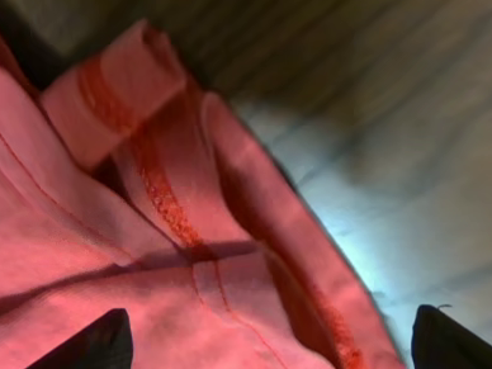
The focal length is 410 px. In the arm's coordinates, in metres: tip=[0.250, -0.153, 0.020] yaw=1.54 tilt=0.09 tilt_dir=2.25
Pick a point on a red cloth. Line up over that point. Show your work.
Red cloth: at (12, 249)
Going straight down, the gripper lands at: (264, 289)
Error right in the picture ≈ -0.066 m
Error up in the picture ≈ 0.013 m
Picture right, in the arm's axes = (cos(yaw), sin(yaw)) = (cos(1.54), sin(1.54)) = (0.031, 1.000)
Picture up, in the arm's axes = (-sin(yaw), cos(yaw)) = (-1.000, 0.031)
Move = error right * picture right + error up * picture up = -0.066 * (0.031, 1.000) + 0.013 * (-1.000, 0.031) = (-0.015, -0.066) m
Target = tip + move = (0.250, -0.153) + (-0.015, -0.066) = (0.235, -0.219) m
Distance to move = sqrt((-0.015)^2 + (-0.066)^2) = 0.068 m
Lined up already (within 0.02 m)? 0.068 >= 0.02, so no
